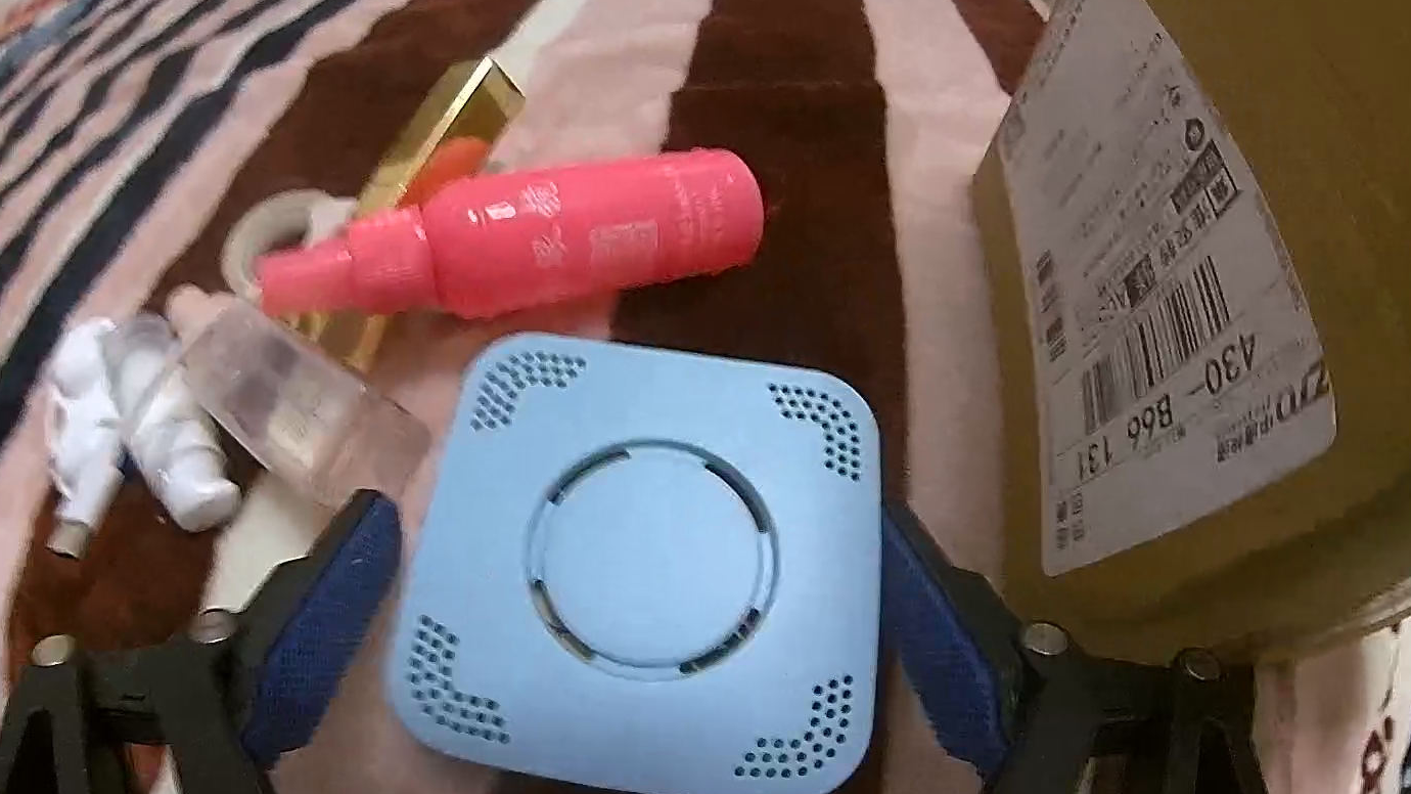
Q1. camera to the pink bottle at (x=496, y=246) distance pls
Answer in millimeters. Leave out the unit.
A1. 133

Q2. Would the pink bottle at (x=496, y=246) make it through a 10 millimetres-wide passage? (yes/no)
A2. No.

